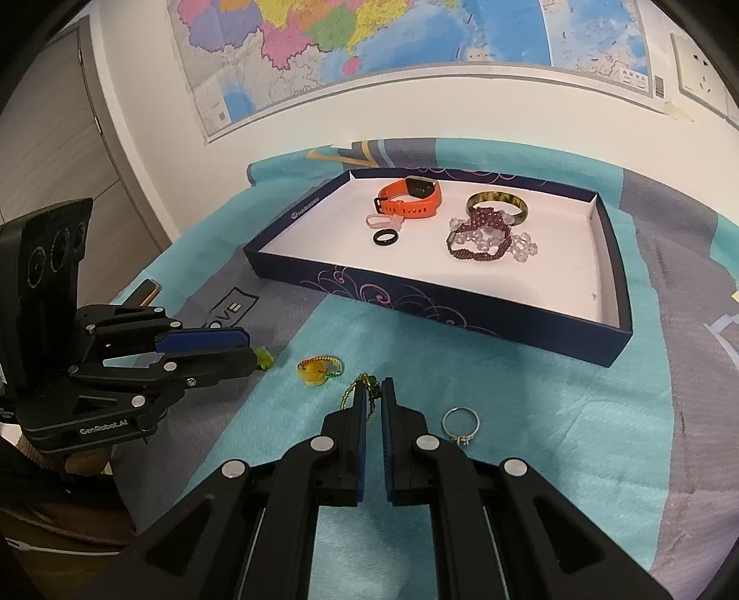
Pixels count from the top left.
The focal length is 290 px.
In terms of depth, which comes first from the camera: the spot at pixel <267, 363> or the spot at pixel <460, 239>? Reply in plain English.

The closer one is the spot at pixel <267, 363>.

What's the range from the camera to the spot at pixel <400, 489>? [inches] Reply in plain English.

Maybe 2.6 in.

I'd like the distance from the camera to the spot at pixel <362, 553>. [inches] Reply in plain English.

Depth: 3.6 in.

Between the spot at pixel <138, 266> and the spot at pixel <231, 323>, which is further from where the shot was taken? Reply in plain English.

The spot at pixel <138, 266>, it's more distant.

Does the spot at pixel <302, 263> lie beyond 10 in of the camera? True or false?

false

